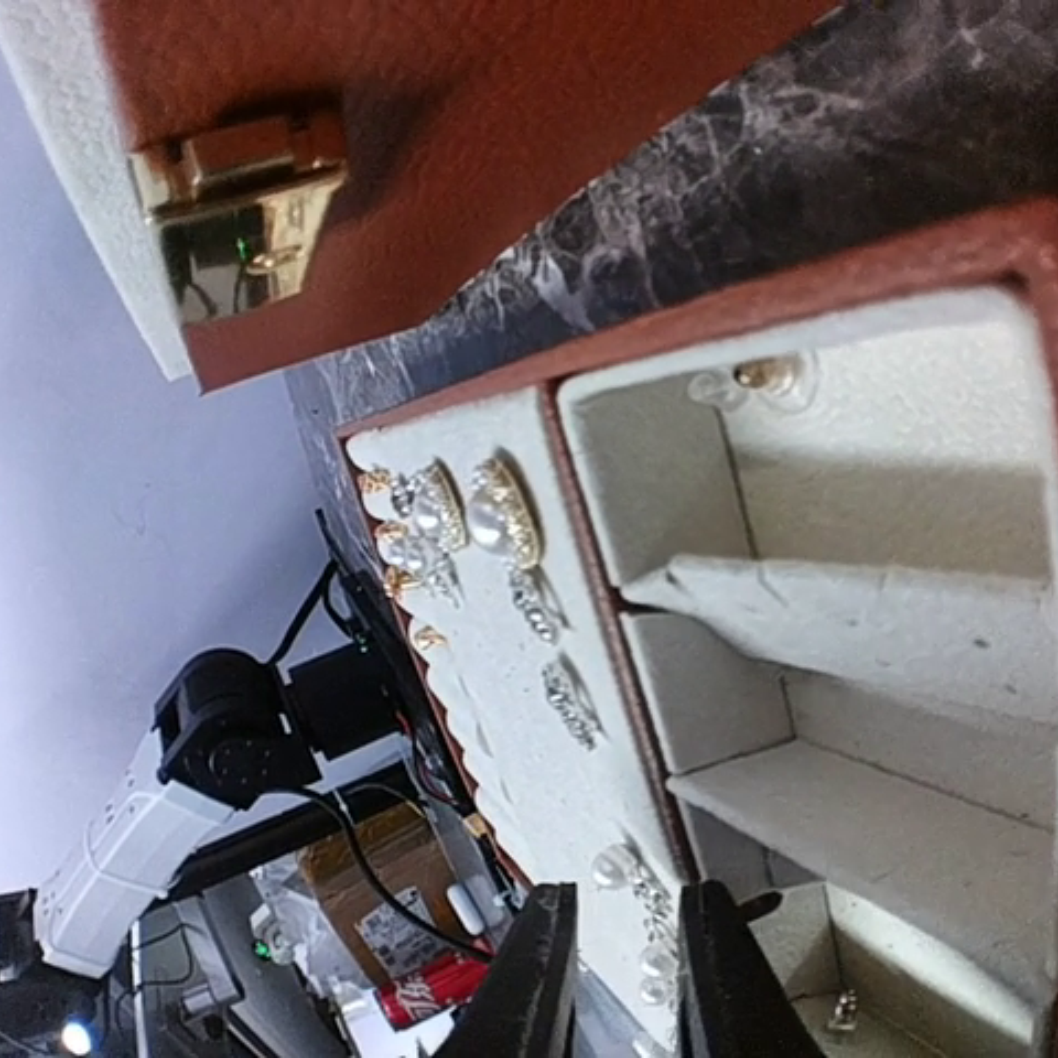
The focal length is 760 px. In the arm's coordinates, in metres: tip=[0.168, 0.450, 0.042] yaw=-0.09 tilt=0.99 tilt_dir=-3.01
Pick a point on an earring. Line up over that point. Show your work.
Earring: at (761, 382)
Going straight down, the gripper lands at: (676, 885)
Error right in the picture ~ -0.010 m (measured in the arm's xy plane; from this camera angle, the point appears right of the landing spot)
Error up in the picture ~ 0.066 m
Picture right, in the arm's axes = (cos(yaw), sin(yaw)) = (cos(-0.09), sin(-0.09)) = (0.996, -0.090)
Picture up, in the arm's axes = (-sin(yaw), cos(yaw)) = (0.090, 0.996)
Move = error right * picture right + error up * picture up = -0.010 * (0.996, -0.090) + 0.066 * (0.090, 0.996) = (-0.004, 0.067) m
New position = tip + move = (0.168, 0.450) + (-0.004, 0.067) = (0.164, 0.517) m
Length of the move = sqrt((-0.004)**2 + 0.067**2) = 0.067 m
Lined up before the move (within 0.02 m)? 0.067 >= 0.02, so no
